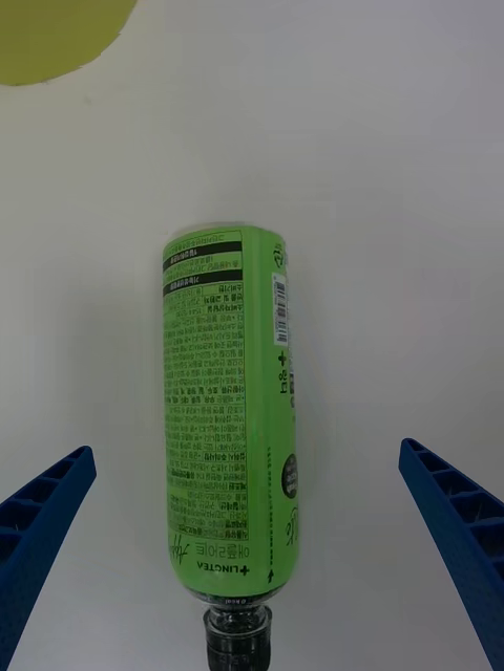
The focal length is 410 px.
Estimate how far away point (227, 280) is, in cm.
18.0
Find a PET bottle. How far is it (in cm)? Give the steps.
Pixel: (227, 420)
Opposite edges: (166, 450), (295, 446)
Apparent size = √((295 − 166)² + (450 − 446)²) = 129 px
Real size ≈ 5.9 cm
Distance = focal length × real size / apparent size = 410 × 5.9 / 129 = 18.8 cm
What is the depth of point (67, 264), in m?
0.245
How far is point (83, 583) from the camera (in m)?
0.226
